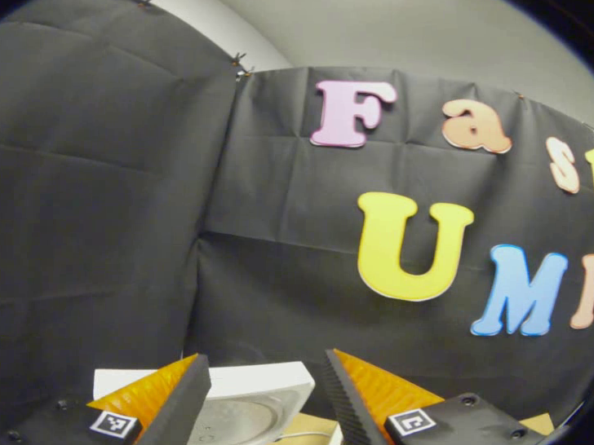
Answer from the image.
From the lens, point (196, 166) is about 792 mm away.
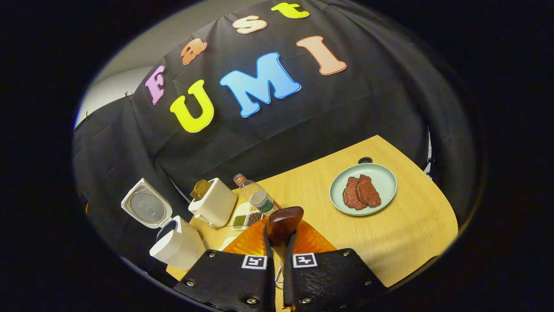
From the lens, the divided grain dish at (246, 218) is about 473 mm away.
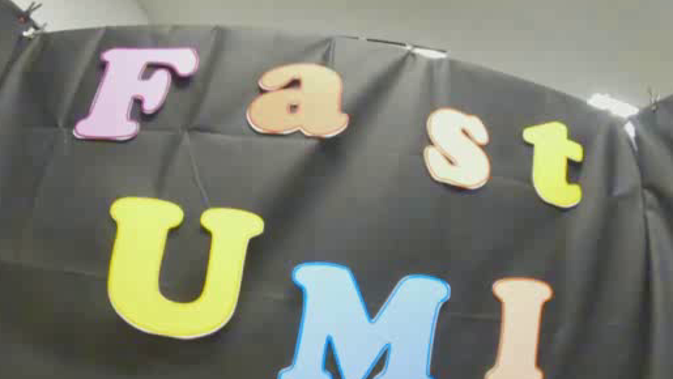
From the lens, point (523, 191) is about 1000 mm away.
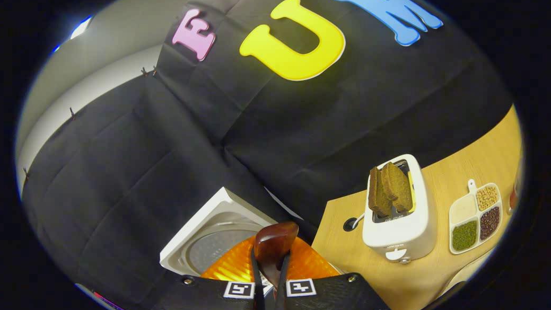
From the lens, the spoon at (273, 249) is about 91 mm away.
